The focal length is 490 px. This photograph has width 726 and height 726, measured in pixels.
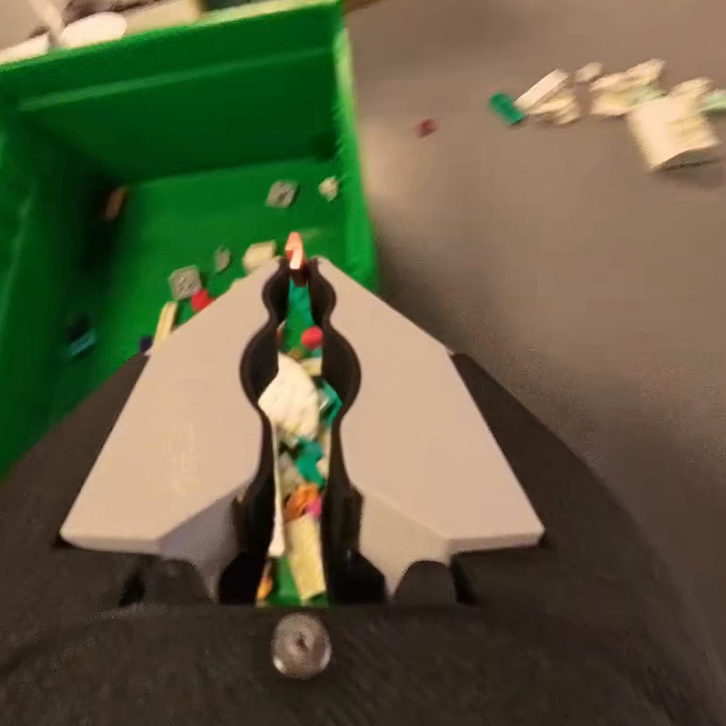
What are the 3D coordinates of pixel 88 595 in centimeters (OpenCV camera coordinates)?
(-3.3, 2.7, 5.7)

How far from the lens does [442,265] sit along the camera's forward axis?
11.35 inches

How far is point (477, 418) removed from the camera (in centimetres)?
8.7

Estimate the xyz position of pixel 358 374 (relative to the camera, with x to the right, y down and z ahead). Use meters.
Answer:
(-0.002, 0.001, 0.094)

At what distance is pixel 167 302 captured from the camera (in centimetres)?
28.4

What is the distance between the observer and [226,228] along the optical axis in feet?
0.998

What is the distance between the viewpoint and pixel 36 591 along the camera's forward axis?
0.186ft

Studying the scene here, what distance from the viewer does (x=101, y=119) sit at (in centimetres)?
26.6

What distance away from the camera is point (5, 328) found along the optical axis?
245mm

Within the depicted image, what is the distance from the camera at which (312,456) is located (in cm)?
25.2

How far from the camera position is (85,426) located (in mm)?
76

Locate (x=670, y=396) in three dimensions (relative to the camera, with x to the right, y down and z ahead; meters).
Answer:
(0.144, 0.012, 0.259)
